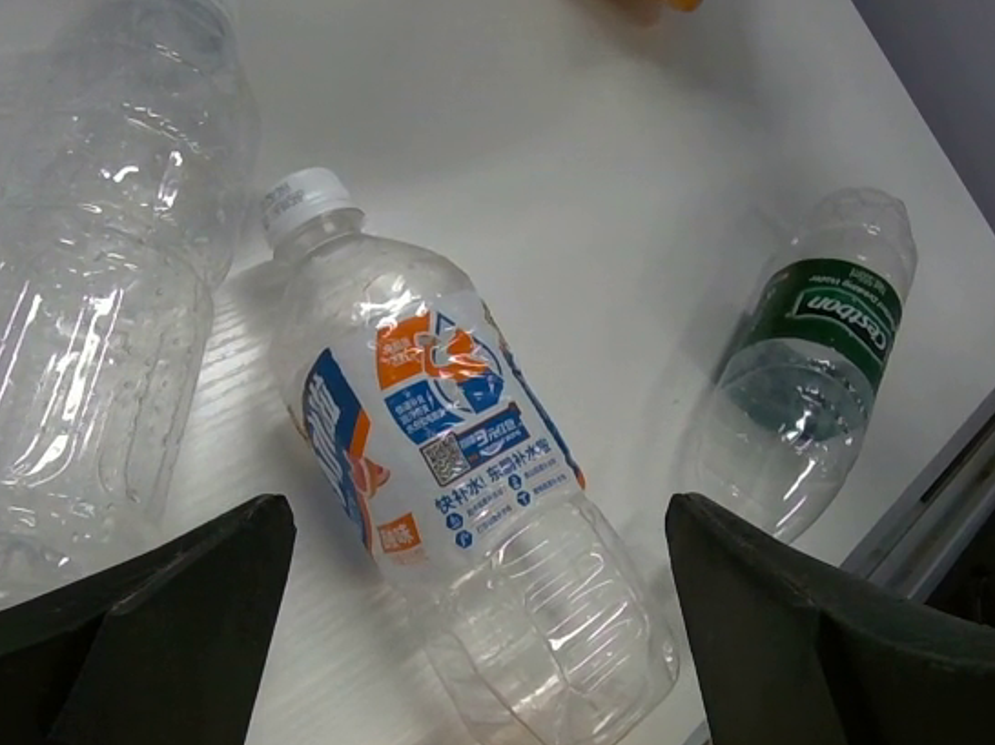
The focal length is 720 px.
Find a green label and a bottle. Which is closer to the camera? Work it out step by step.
Green label: at (824, 301), depth ≈ 30.3 cm
Bottle: at (449, 465), depth ≈ 19.5 cm
Depths: 19.5 < 30.3
Closer to the camera: bottle
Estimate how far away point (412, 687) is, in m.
0.237
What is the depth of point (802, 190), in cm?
41.7
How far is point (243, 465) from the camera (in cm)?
23.2
